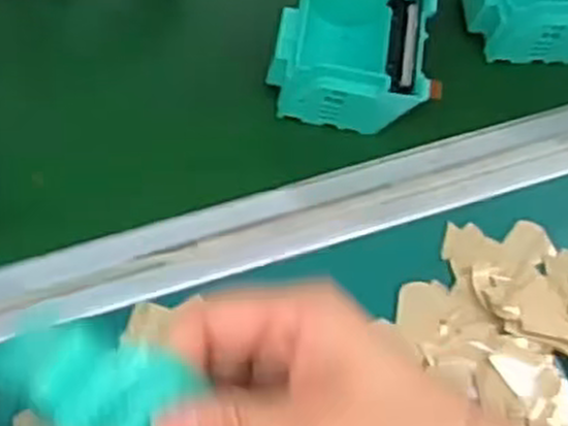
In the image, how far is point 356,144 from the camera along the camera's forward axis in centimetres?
47.2

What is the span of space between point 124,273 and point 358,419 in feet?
0.64

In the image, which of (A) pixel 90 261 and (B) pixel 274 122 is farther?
(B) pixel 274 122

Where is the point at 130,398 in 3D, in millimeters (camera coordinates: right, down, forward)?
(-46, 56, 242)

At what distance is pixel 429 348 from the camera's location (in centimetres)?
40.8

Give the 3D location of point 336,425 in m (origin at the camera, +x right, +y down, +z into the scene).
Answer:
(0.015, 0.062, 0.240)

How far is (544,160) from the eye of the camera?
466 millimetres

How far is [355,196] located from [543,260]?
0.326 ft

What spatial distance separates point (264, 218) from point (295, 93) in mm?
70

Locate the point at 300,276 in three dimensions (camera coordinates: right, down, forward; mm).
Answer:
(8, 33, 420)

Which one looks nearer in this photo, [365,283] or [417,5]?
[365,283]

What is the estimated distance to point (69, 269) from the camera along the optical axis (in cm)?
40.1

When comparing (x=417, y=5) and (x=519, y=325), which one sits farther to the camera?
(x=417, y=5)

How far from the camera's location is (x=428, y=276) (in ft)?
1.40

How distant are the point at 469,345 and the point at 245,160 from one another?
0.16 meters

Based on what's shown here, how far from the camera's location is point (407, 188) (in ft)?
1.46

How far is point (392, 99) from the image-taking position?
17.38 inches

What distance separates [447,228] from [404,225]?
0.073ft

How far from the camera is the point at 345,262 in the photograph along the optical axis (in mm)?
425

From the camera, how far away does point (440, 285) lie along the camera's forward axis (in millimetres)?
423

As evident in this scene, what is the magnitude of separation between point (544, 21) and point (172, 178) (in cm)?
21.9
